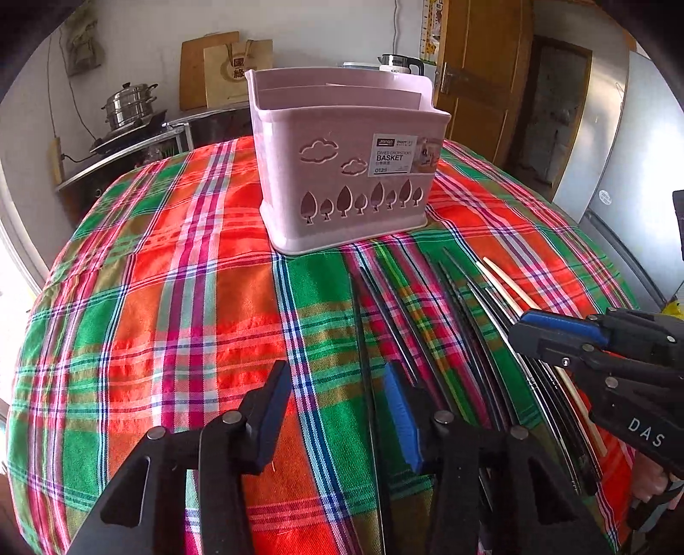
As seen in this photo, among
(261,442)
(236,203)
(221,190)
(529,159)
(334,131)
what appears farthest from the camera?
(529,159)

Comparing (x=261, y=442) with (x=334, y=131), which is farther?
(x=334, y=131)

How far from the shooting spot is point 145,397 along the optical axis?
11.4 centimetres

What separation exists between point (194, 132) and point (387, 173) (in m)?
1.101

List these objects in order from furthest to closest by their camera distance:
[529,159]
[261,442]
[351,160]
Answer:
[529,159], [351,160], [261,442]

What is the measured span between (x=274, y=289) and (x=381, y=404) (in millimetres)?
99

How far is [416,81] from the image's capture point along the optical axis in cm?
17.1

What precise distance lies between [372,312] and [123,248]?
0.251 m

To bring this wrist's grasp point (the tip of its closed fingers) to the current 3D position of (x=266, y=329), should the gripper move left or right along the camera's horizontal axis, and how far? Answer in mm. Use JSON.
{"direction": "left", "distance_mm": 43}

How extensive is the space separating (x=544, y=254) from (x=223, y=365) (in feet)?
1.028

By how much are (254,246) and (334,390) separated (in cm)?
12.9

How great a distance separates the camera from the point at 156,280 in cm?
17.0

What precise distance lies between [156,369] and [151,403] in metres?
0.021

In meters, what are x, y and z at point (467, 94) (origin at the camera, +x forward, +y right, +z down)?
(0.951, 0.682, -1.092)

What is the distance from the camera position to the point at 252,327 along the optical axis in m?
0.152

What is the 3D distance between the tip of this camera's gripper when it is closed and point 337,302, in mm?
49

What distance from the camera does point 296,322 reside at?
0.158 meters

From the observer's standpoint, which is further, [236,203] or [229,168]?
[229,168]

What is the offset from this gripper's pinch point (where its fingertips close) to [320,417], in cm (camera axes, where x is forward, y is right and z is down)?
(-0.9, -0.9, 2.4)

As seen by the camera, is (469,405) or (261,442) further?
(469,405)

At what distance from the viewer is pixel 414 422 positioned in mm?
76

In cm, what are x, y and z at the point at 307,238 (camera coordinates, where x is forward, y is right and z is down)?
(19.7, -2.4, -4.6)

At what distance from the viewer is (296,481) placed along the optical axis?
0.099 meters

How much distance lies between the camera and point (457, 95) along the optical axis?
3.116 feet

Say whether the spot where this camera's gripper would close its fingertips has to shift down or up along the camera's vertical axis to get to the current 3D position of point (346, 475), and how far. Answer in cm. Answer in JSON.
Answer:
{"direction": "down", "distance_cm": 4.7}

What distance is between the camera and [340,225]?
0.201 metres

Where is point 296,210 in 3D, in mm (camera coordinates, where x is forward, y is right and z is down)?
(177, -30, -63)
